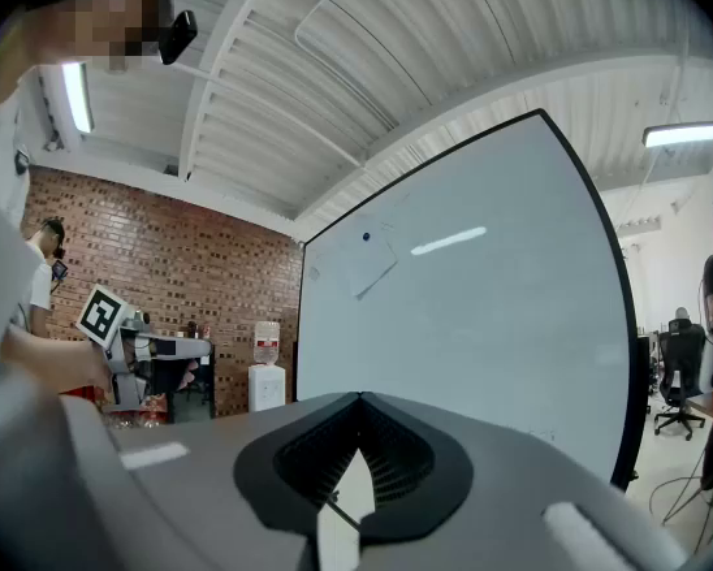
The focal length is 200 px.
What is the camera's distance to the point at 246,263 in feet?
6.527

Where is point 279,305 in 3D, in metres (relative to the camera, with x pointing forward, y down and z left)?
(2.156, 0.218, 0.888)

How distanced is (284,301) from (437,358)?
206.1 centimetres

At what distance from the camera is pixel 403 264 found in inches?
21.51

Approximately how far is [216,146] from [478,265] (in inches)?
91.66

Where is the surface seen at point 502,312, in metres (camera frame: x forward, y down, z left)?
(0.333, 0.051, -0.291)

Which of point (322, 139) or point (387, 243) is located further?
point (322, 139)

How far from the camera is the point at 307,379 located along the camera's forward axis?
0.830 meters

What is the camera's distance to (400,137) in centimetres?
133.4

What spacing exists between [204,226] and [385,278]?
6.827ft

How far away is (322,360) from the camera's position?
0.769 meters

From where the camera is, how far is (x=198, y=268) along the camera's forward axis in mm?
1635

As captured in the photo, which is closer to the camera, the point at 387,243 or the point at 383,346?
the point at 383,346

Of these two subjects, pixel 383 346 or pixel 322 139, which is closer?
pixel 383 346

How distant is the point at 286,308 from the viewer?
2203mm

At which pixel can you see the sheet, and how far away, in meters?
[368,262], 0.660 meters

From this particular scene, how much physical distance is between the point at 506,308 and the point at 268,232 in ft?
7.984

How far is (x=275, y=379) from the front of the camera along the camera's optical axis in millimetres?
1616
